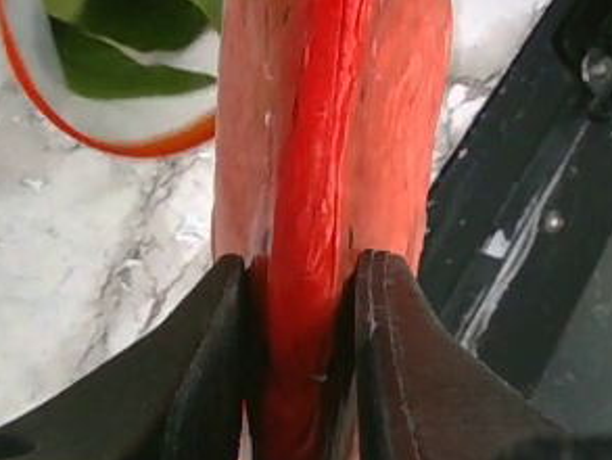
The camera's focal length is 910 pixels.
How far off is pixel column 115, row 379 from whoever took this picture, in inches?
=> About 3.7 inches.
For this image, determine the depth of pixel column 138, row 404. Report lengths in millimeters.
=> 87 millimeters from the camera.
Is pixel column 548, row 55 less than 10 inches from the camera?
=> no
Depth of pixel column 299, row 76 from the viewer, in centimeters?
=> Somewhere near 12.9 centimeters.
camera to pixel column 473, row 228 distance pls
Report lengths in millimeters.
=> It's 477 millimeters away.
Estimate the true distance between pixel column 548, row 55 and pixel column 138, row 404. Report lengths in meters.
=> It comes to 0.465 meters.
